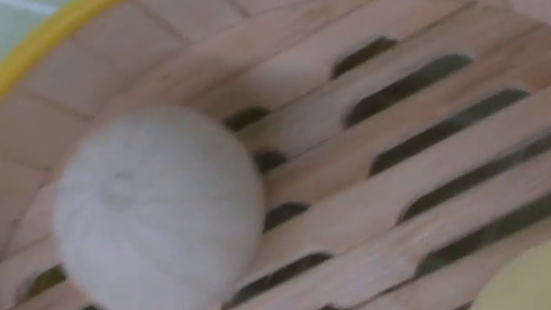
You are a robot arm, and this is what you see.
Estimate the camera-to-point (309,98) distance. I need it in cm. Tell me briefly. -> Looking through the camera, point (309,98) is about 22.1 cm away.
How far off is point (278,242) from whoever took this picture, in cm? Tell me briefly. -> The range from the camera to point (278,242) is 21.4 cm.
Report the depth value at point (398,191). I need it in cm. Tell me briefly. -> The estimated depth of point (398,191) from the camera is 20.5 cm.
